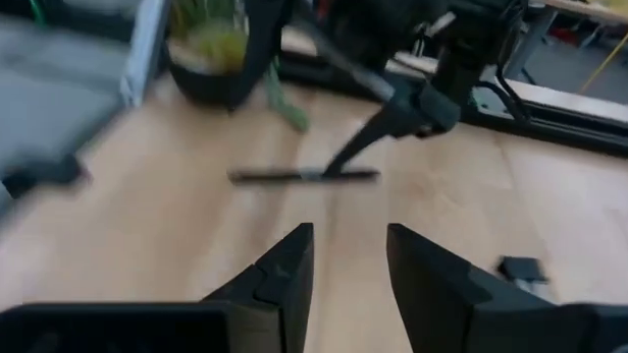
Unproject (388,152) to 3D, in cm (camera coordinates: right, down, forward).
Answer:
(8.2, -2.7, 36.0)

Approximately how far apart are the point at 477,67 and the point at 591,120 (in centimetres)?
21.2

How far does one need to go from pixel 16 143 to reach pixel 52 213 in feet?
0.343

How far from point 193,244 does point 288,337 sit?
0.646 ft

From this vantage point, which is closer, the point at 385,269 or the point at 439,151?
the point at 385,269

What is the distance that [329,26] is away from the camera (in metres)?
0.226

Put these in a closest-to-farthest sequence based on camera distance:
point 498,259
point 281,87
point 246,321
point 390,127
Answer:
point 246,321 < point 390,127 < point 498,259 < point 281,87

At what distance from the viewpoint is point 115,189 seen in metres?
0.267

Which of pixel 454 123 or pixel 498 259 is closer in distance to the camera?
pixel 454 123

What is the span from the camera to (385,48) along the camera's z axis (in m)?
0.224

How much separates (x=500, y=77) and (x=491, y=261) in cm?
26.3

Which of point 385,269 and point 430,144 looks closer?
point 385,269

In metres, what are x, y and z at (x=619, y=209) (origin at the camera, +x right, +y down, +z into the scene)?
(0.332, 0.036, 0.351)

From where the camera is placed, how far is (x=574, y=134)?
0.421 m

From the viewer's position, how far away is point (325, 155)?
0.340 meters

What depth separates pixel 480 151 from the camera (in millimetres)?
390

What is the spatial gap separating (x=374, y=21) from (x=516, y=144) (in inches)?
11.81

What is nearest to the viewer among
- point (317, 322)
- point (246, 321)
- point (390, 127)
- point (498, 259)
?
point (246, 321)

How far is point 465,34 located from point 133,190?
1.223ft

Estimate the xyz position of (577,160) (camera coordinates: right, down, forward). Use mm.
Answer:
(335, -21, 411)

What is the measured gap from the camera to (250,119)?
14.34 inches

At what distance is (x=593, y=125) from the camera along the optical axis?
448 mm

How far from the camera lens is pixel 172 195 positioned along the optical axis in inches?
10.69
